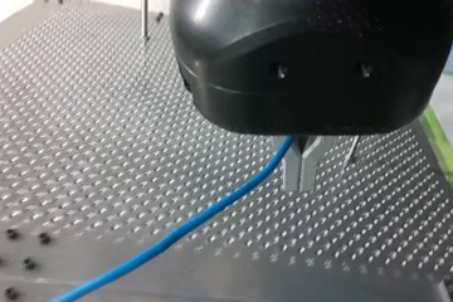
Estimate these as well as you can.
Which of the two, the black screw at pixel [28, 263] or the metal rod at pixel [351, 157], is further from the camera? The metal rod
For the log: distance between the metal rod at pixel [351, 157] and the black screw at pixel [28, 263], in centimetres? 42.9 cm
